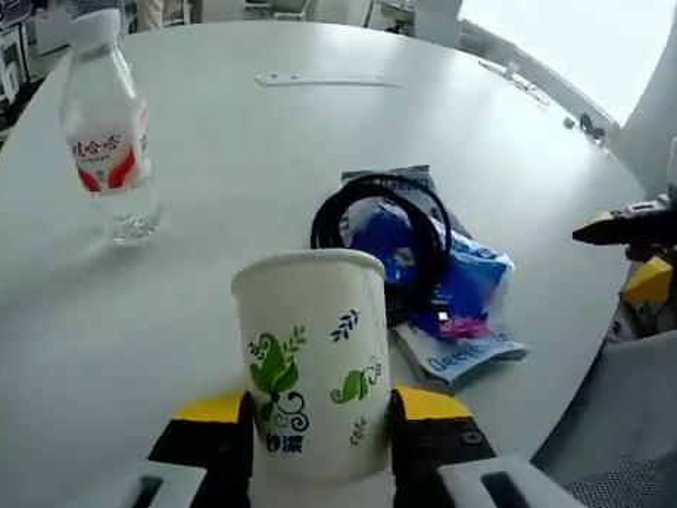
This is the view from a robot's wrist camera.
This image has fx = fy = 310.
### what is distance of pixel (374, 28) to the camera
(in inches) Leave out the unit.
102.9

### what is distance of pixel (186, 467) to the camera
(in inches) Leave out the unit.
2.3

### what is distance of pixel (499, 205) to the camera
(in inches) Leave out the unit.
14.5

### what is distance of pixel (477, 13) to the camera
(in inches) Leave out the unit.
78.7

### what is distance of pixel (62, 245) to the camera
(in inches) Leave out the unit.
7.4

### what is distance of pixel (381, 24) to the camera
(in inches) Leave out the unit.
100.9

